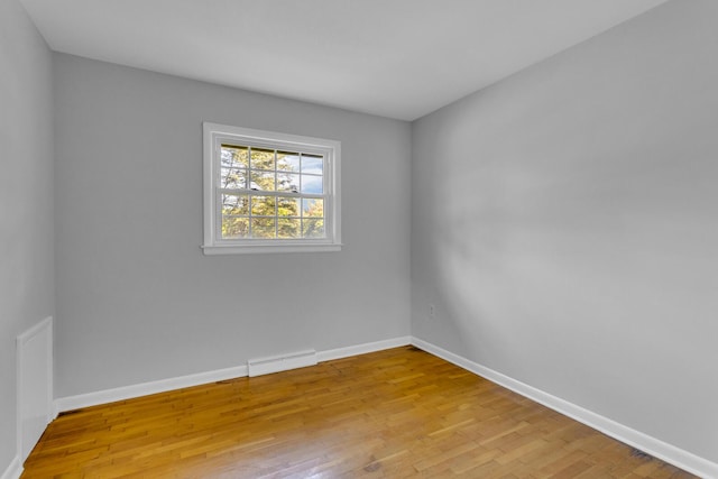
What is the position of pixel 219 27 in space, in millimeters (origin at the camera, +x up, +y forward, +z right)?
(1364, 2256, -898)

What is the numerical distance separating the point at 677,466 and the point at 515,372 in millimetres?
1078

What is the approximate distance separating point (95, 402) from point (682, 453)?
3.88 m

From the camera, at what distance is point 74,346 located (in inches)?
103

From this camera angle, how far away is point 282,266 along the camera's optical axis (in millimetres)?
3393

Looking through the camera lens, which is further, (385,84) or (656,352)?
(385,84)

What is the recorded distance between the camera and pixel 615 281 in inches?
89.0

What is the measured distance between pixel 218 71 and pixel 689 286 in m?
3.50

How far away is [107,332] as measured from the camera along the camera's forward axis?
2.71 metres

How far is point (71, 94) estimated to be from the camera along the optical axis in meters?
2.60

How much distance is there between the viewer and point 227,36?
2.35 m

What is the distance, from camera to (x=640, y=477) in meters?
1.87

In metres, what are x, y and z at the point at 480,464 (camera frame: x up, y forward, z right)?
(-1.27, 1.98, 0.69)

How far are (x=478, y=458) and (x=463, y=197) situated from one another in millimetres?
2206

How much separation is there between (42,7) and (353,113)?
249cm

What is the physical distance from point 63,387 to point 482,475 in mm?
2941

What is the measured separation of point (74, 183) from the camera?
262 centimetres

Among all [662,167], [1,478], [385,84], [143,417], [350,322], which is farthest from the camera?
[350,322]

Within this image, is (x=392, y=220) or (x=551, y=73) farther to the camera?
(x=392, y=220)

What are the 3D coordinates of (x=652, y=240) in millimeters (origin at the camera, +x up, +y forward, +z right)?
(-7, 2090, 1748)

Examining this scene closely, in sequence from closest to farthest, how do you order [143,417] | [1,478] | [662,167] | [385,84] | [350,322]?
[1,478]
[662,167]
[143,417]
[385,84]
[350,322]

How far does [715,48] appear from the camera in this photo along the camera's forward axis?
6.02 ft

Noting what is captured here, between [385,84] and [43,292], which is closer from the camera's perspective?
[43,292]
